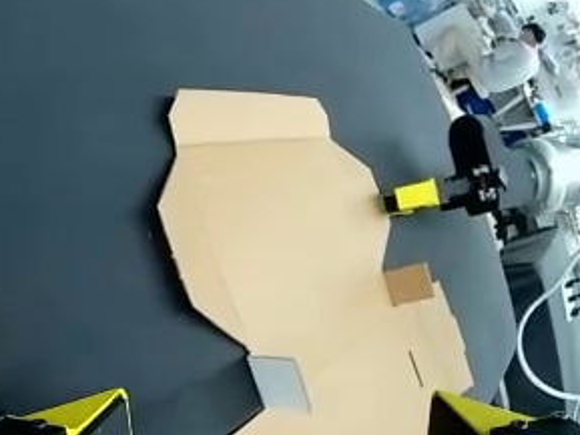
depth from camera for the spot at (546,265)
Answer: 124.3cm.
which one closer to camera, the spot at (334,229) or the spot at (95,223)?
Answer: The spot at (95,223).
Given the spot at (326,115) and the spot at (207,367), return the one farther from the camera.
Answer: The spot at (326,115).
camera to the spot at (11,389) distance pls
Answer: 14.9cm.
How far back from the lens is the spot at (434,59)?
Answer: 373.0cm.
